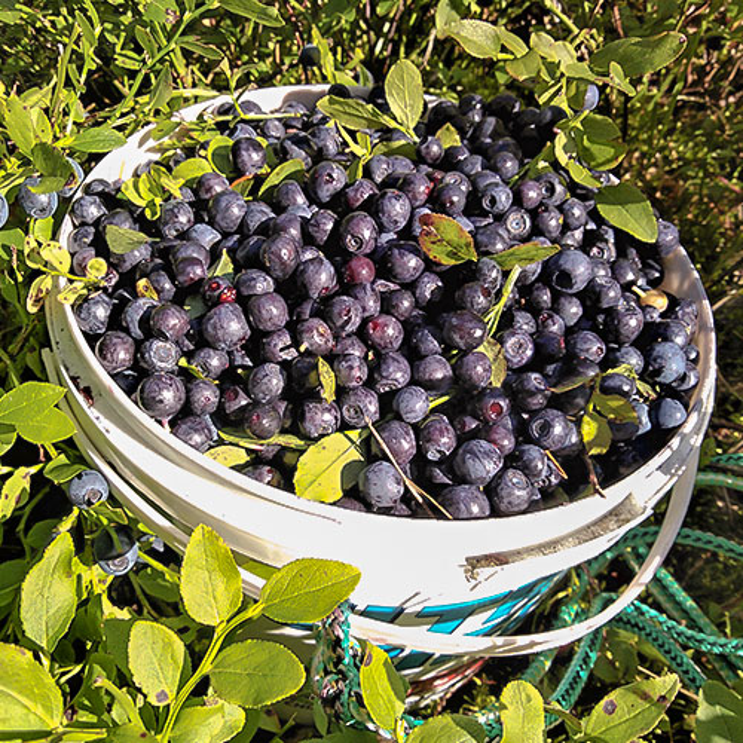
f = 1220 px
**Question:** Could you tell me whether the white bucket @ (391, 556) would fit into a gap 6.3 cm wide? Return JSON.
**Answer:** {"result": false}

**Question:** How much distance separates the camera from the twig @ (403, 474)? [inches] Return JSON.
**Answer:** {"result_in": 10.8}

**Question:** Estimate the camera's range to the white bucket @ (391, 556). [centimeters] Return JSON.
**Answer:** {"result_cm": 27.8}

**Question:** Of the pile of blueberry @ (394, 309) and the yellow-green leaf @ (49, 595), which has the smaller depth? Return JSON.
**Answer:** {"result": "yellow-green leaf"}

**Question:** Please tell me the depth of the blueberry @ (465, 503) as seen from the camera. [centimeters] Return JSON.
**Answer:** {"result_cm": 27.6}

